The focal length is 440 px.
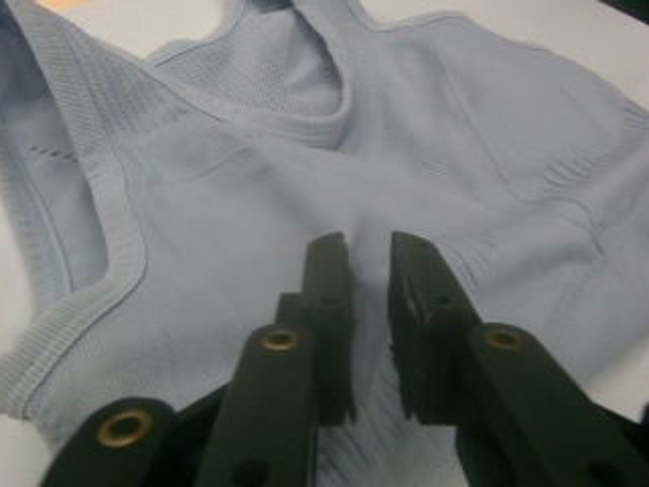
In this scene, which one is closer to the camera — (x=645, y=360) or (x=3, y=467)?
(x=3, y=467)

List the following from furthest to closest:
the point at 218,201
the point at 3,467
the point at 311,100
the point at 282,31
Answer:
the point at 282,31 → the point at 311,100 → the point at 218,201 → the point at 3,467

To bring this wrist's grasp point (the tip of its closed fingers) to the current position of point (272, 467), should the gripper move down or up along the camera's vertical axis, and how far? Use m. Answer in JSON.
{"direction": "down", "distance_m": 0.018}

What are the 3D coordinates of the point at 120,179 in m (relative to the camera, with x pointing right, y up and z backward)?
(-0.083, 0.026, -0.178)

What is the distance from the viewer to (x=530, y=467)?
0.048 metres

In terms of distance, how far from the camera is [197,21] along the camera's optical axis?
0.875 feet

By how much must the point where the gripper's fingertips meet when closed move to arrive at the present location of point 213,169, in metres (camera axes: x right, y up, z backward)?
(-0.057, 0.039, -0.073)

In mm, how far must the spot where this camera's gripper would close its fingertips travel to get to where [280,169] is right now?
83

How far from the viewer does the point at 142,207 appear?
171 mm

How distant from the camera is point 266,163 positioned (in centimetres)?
18.5

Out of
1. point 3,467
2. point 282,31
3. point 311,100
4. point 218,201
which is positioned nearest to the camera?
point 3,467

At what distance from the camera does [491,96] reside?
214 mm

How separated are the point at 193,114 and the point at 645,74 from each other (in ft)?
1.024

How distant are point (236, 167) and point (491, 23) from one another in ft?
0.776

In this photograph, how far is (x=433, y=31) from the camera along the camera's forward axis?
0.250 m

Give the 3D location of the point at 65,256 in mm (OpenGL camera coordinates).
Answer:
(-100, -5, -170)

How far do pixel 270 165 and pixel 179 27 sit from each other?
140 millimetres

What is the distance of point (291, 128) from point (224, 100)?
0.127ft

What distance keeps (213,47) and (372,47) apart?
0.088m

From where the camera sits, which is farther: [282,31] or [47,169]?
[282,31]

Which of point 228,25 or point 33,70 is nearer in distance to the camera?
point 33,70

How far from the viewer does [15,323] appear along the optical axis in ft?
0.519

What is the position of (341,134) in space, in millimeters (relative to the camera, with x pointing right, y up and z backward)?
(8, 53, -214)

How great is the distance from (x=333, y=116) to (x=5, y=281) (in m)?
0.154

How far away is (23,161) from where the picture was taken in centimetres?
18.6

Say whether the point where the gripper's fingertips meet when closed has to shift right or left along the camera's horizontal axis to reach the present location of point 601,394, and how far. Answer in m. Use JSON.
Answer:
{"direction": "right", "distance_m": 0.103}

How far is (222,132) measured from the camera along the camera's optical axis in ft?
0.641
